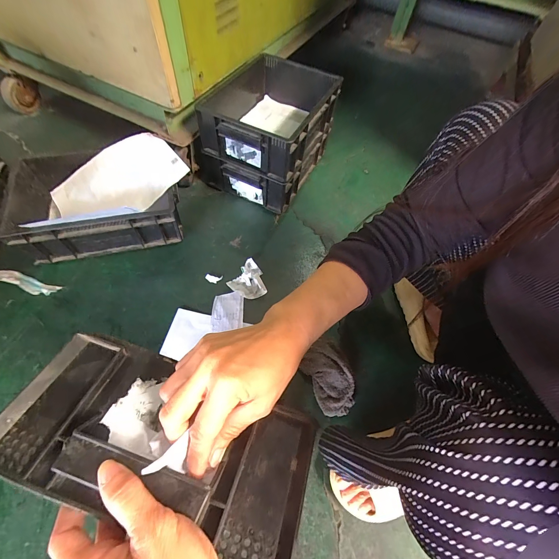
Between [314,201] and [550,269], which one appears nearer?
[550,269]

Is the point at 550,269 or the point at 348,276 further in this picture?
the point at 348,276

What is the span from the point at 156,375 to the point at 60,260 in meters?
0.57

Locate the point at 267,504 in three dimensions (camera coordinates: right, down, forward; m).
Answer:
(-0.009, 0.163, 0.204)

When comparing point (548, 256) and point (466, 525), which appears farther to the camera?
point (548, 256)

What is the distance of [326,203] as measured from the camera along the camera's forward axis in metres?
0.84

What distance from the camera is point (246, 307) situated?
24.93 inches

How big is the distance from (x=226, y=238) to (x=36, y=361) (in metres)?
0.47

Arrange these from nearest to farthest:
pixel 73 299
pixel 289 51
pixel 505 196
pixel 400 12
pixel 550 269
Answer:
pixel 550 269
pixel 505 196
pixel 73 299
pixel 289 51
pixel 400 12

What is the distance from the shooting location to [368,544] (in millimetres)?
448

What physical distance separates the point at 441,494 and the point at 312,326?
13.5 centimetres

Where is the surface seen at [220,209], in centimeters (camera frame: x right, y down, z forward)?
(-16.4, -19.3, 77.6)

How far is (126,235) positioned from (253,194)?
1.084 ft

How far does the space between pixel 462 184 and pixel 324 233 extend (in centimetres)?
53.6

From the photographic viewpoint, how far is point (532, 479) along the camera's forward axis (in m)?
0.14

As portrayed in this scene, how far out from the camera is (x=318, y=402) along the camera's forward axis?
536 mm

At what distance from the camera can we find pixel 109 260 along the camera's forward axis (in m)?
0.67

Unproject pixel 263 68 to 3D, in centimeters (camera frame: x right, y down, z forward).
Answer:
(-4.6, -61.9, 82.7)

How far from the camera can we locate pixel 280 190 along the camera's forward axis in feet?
2.33

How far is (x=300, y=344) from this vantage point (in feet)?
0.76

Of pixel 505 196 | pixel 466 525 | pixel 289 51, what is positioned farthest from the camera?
pixel 289 51

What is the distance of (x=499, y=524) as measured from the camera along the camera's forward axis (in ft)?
0.48

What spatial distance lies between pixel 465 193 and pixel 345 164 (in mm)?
769
